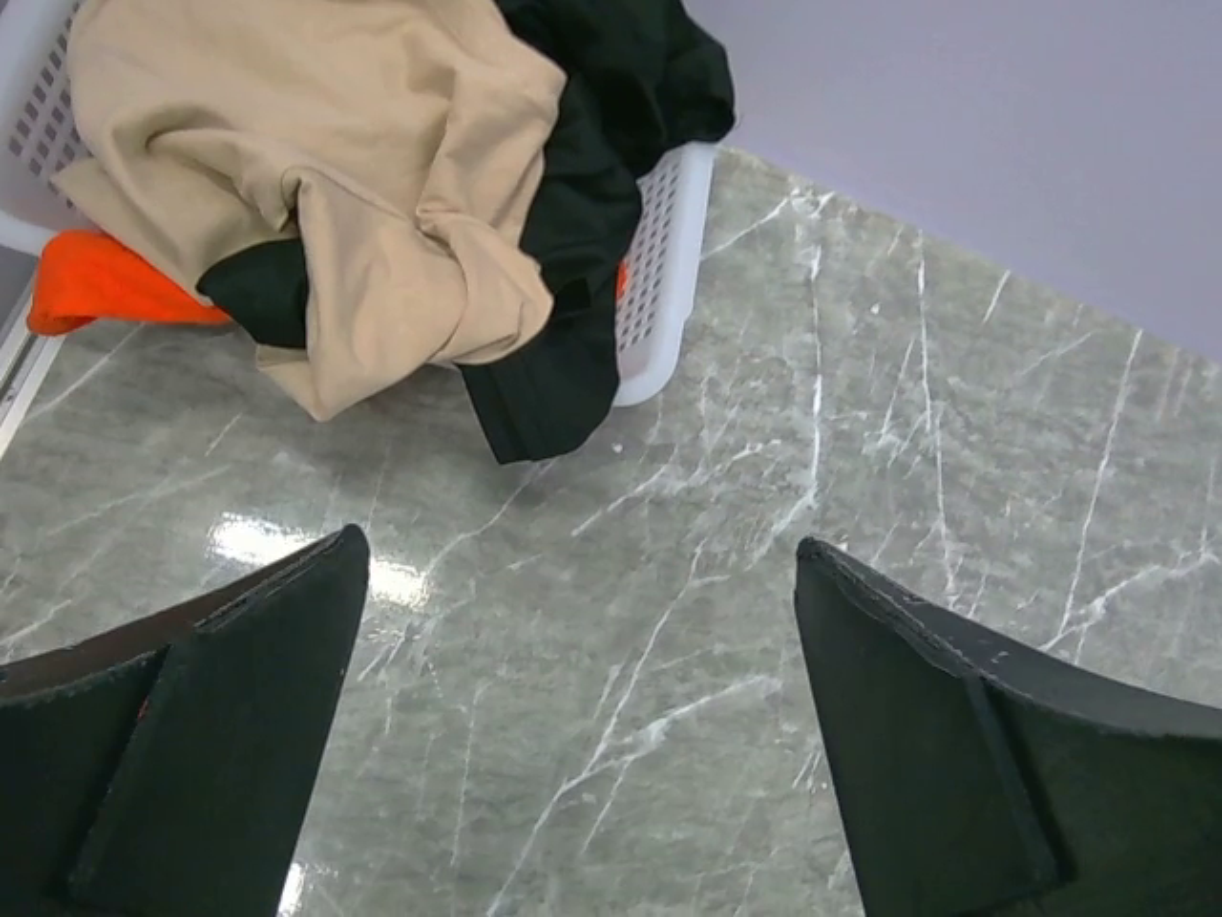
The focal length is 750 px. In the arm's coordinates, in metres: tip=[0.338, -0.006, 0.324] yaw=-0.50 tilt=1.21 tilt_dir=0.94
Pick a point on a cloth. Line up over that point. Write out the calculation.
Cloth: at (371, 128)
Spot straight below the gripper: (431, 648)
Gap right in the image ≈ -0.060 m
Gap up in the image ≈ 0.231 m
Image right, in the arm's axes = (cos(yaw), sin(yaw)) = (cos(-0.50), sin(-0.50)) = (0.878, -0.479)
Image up, in the arm's axes = (-sin(yaw), cos(yaw)) = (0.479, 0.878)
Move = gap right × image right + gap up × image up = -0.060 × (0.878, -0.479) + 0.231 × (0.479, 0.878) = (0.058, 0.232) m
New position = tip + move = (0.338, -0.006) + (0.058, 0.232) = (0.396, 0.226) m
Length of the move = √(0.058² + 0.232²) = 0.239 m
Lined up already (within 0.02 m)? 0.239 ≥ 0.02, so no
